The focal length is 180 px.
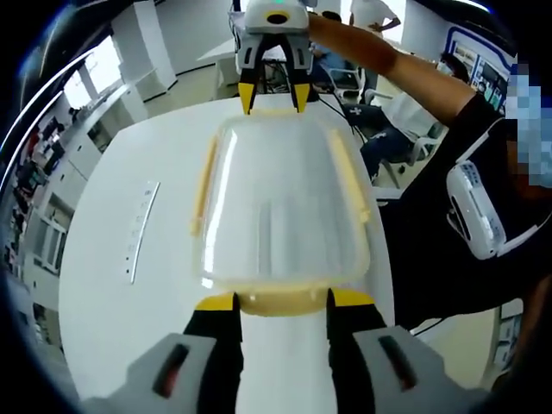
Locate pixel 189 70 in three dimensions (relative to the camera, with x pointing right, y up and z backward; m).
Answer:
(-2.330, 3.488, -3.229)

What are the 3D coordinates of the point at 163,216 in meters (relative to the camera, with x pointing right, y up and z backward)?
(-0.293, -0.026, -0.388)

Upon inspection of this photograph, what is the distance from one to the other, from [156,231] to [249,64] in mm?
407

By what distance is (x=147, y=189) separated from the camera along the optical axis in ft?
1.430

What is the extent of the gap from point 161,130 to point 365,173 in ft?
2.516

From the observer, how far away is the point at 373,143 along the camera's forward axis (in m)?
0.848

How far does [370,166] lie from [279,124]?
81.2 cm

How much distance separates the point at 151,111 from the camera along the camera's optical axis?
2.355 m

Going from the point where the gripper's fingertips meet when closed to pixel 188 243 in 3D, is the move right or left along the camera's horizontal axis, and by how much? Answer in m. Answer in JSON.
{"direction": "left", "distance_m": 0.196}

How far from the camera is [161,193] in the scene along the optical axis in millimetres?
424

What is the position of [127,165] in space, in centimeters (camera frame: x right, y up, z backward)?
(-60.2, 16.3, -51.1)

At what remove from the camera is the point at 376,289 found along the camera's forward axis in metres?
0.285

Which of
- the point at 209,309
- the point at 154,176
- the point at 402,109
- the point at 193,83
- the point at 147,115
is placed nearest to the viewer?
the point at 209,309

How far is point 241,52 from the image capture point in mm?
172

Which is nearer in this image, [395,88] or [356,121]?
[356,121]

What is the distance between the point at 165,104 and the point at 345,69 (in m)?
2.949

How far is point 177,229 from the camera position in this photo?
37.0 centimetres

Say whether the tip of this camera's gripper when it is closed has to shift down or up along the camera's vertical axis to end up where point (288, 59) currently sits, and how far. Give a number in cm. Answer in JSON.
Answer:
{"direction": "up", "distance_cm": 25.0}

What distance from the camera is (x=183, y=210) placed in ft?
1.292

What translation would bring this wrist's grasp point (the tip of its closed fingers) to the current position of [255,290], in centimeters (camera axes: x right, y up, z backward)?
(-1.4, -0.4, 1.5)

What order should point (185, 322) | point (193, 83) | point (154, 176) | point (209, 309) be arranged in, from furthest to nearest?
point (193, 83), point (154, 176), point (185, 322), point (209, 309)

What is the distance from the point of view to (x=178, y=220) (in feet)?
1.252

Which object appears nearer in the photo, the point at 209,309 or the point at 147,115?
the point at 209,309

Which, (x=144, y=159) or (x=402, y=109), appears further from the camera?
(x=402, y=109)

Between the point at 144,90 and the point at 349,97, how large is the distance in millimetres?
4067

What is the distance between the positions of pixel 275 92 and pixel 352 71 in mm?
1060

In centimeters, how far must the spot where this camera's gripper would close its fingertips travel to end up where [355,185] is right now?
11.3
